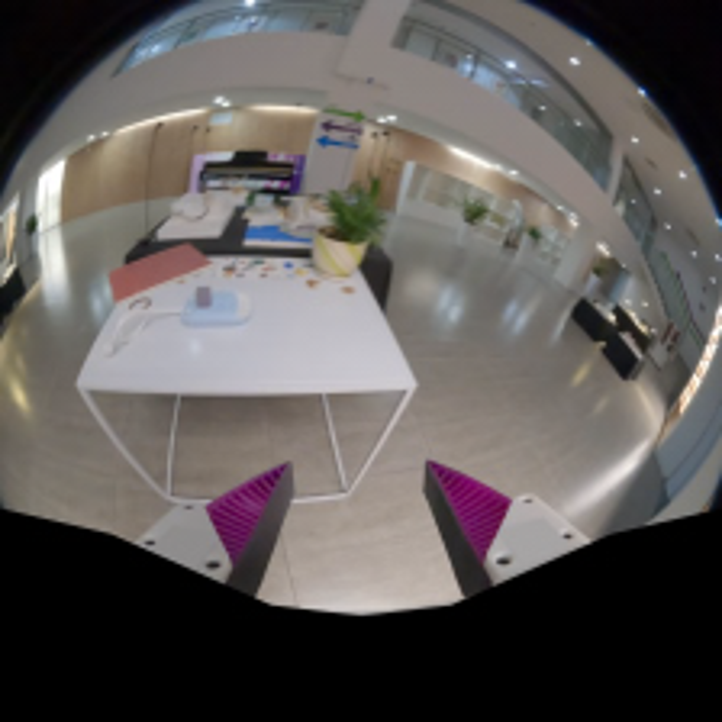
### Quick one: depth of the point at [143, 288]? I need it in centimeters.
about 64.7cm

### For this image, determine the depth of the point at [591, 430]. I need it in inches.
about 80.0in

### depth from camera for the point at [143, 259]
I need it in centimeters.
about 76.5cm

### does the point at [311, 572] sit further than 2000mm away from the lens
no

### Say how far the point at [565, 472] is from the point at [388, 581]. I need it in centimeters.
about 159.5cm

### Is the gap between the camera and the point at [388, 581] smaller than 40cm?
no

